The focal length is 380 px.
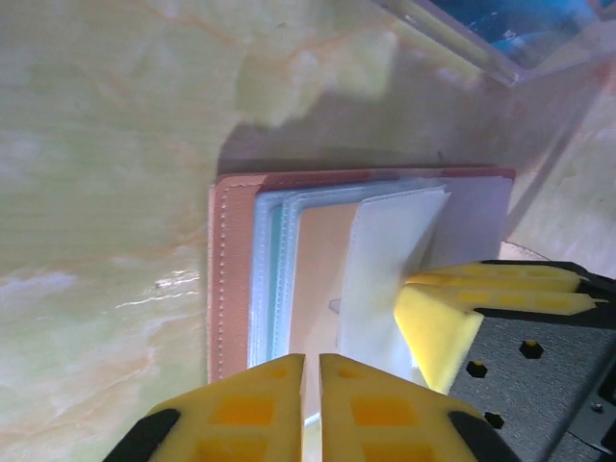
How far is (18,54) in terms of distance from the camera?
7.5cm

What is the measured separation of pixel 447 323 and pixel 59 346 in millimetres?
114

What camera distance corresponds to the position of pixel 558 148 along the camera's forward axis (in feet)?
0.74

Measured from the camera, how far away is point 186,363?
0.12 m

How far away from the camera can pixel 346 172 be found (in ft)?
0.43

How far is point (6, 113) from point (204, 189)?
46 mm

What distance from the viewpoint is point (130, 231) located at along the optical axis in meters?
0.10

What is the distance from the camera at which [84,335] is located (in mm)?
100

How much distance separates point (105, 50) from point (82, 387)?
0.290 ft

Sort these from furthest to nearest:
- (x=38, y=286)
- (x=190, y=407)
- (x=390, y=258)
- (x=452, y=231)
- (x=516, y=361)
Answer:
(x=452, y=231)
(x=390, y=258)
(x=516, y=361)
(x=38, y=286)
(x=190, y=407)

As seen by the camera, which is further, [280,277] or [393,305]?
[393,305]

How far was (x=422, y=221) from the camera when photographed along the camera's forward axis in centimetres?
15.1

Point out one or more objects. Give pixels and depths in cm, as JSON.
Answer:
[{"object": "blue credit card", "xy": [520, 23], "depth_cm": 13.7}]

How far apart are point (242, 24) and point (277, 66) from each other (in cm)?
1.4

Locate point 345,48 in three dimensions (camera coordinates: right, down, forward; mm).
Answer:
(12, -57, 118)

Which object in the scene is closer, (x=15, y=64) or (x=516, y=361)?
(x=15, y=64)

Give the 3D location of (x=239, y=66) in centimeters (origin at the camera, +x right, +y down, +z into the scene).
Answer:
(-1.8, -4.4, 10.1)

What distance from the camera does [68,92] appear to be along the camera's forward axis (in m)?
0.08
